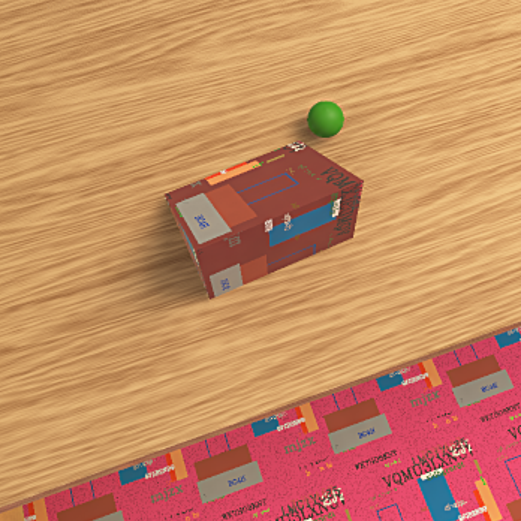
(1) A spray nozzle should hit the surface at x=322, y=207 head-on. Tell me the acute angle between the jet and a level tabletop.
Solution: approx. 1°
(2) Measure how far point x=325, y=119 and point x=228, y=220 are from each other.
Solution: approx. 7.2 inches
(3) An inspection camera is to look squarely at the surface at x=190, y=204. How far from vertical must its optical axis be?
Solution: approx. 43°
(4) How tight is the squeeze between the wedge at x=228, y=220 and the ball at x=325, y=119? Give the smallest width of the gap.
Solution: approx. 0.6 inches
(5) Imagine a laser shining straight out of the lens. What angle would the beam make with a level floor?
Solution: approx. 67°
